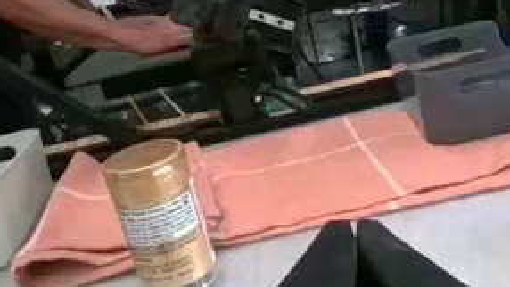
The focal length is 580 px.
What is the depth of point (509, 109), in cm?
58.5
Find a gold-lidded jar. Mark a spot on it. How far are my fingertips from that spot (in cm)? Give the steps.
Where the fingertips would meet: at (359, 246), depth ~ 10.9 cm
Gold-lidded jar: at (147, 172), depth ~ 39.0 cm
Forward = object depth - fingertip depth = 39.0 - 10.9 = 28.1 cm
Right of the fingertips ~ -11.5 cm
Down from the fingertips ~ -0.2 cm
Straight-line distance = sqrt(forward**2 + right**2 + down**2) = sqrt(28.1**2 + (-11.5)**2 + (-0.2)**2) = 30.4 cm
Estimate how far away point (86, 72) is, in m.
1.195
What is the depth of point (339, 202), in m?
0.523
